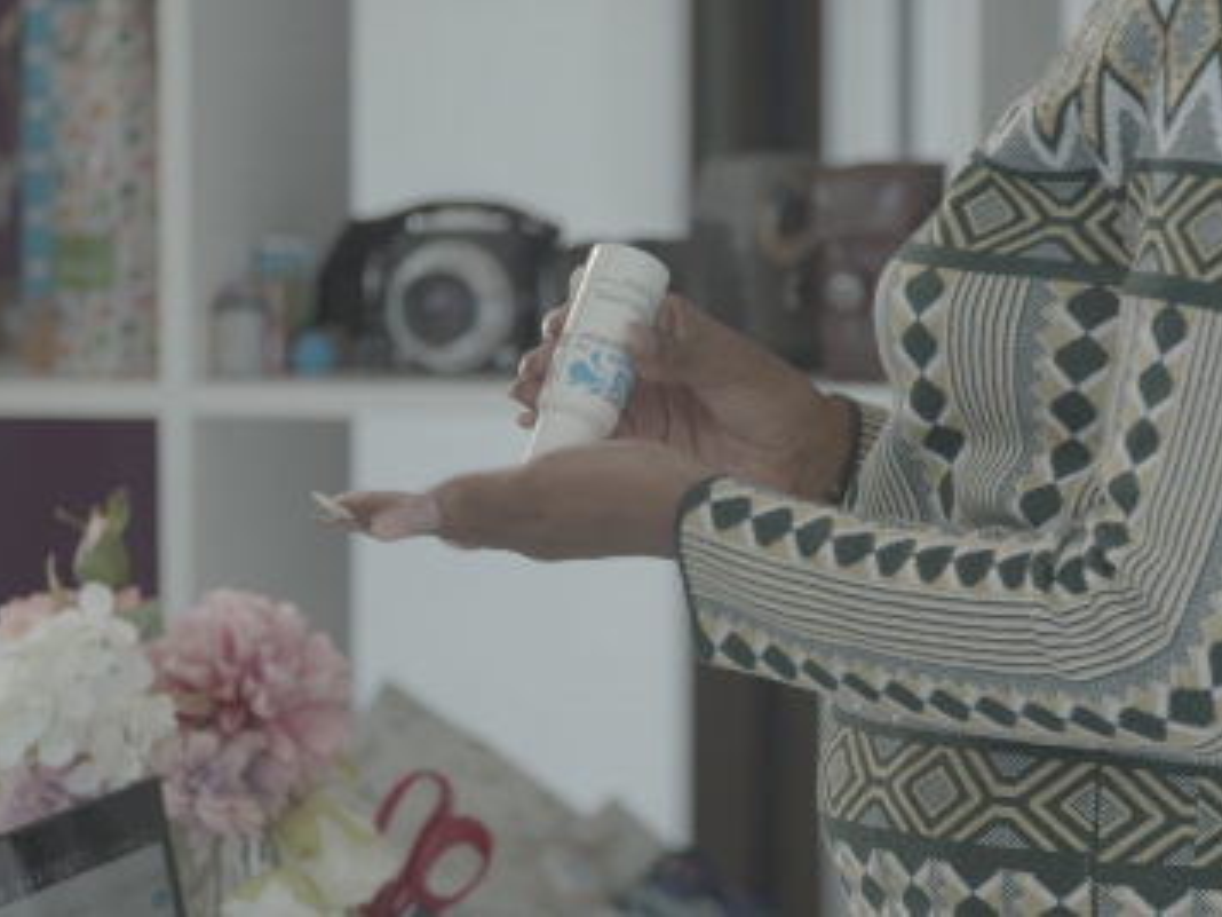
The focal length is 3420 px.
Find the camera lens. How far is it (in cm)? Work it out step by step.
Position in the image: (451, 307)
Edges: (444, 238), (454, 372)
Apparent size = sqrt((454 - 444)^2 + (372 - 238)^2) = 134 px
Physical size: about 8.0 cm
Depth = focal length * physical size / apparent size = 3420 * 8.0 / 134 = 204.2 cm
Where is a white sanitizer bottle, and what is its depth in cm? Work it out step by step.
Position in the image: (595, 348)
Edges: (550, 451), (636, 252)
Apparent size = sqrt((636 - 550)^2 + (451 - 252)^2) = 217 px
Physical size: about 9.2 cm
Depth = focal length * physical size / apparent size = 3420 * 9.2 / 217 = 145.0 cm
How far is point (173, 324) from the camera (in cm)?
195.8
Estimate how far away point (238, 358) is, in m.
1.978
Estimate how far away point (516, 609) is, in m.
2.544
